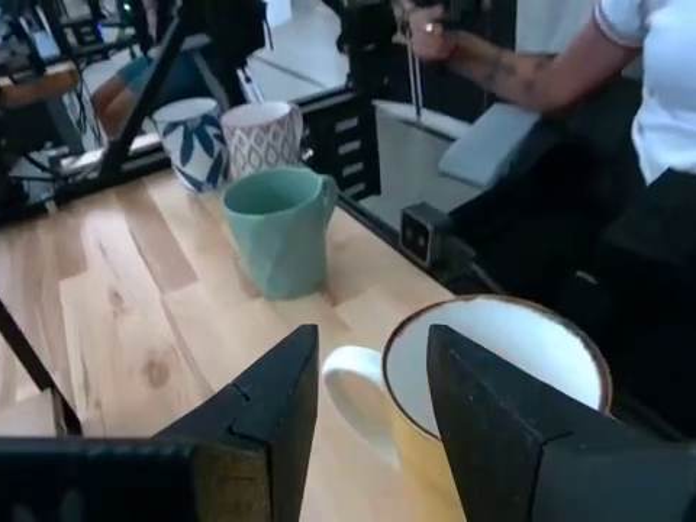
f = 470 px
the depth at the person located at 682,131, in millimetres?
547 mm
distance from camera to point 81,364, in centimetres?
39.7 cm
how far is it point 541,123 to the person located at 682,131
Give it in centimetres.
28.6 cm
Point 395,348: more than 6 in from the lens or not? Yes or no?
yes
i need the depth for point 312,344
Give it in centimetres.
9.3 cm
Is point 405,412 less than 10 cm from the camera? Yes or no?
no
